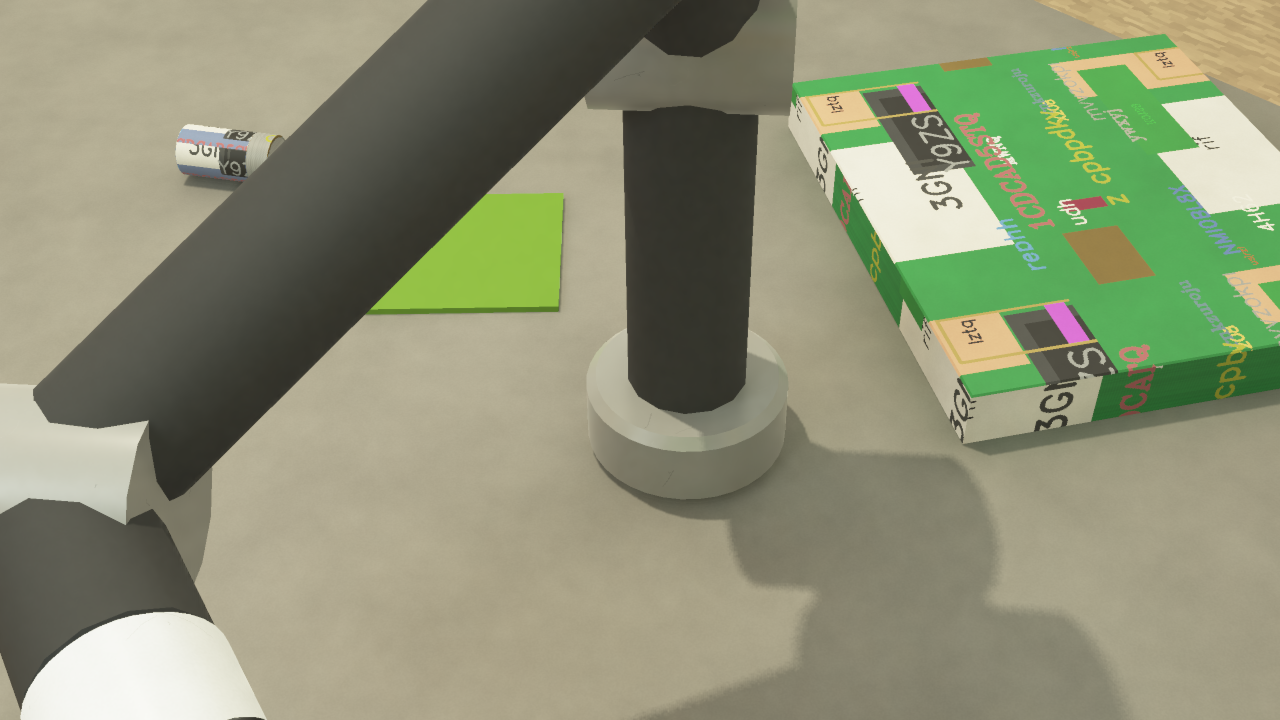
How far apart are point [201, 616] and the box located at [1059, 228] in real space, point to point?
[A] 0.268 m [B] 0.460 m
[B]
What is the depth value of the box located at [1059, 228]?
[A] 1.195 m [B] 2.054 m [C] 0.404 m [D] 0.695 m
[D]
What's the as-the-crow-flies distance from the tile located at [488, 261] to the battery located at [223, 151]?
[A] 1.411 m [B] 0.675 m [C] 0.155 m [D] 0.323 m
[C]
I need to know if the tile located at [488, 261] is closer than 0.4 m to the camera.
[A] No [B] Yes
[A]
What's the camera depth reading for the battery located at [223, 151]?
[A] 0.761 m [B] 1.510 m [C] 0.383 m
[A]
